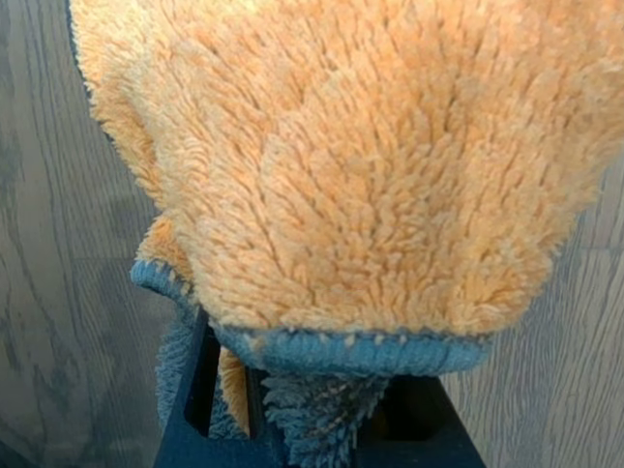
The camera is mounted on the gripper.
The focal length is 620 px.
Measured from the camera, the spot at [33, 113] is 420 mm away.
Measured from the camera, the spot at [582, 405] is 539 mm away.
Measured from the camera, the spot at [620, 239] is 489 mm away.
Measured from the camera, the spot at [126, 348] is 484 mm away.
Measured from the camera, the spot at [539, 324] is 507 mm away.
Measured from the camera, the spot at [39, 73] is 412 mm away.
